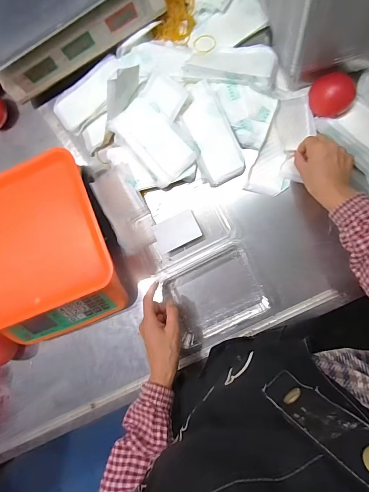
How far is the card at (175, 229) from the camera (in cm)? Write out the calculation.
Endpoints: (155, 243), (197, 222)
True size ≈ 8.7 cm
Apparent size = √((197 - 155)² + (243 - 222)²) = 47 px
Focal length ≈ 300 px
Depth = focal length × true size / apparent size = 300 × 8.7 / 47 = 55.5 cm
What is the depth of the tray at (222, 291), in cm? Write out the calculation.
Endpoints: (182, 347), (268, 300)
True size ≈ 17.7 cm
Apparent size = √((268 - 182)² + (347 - 300)²) = 98 px
Depth = focal length × true size / apparent size = 300 × 17.7 / 98 = 54.2 cm
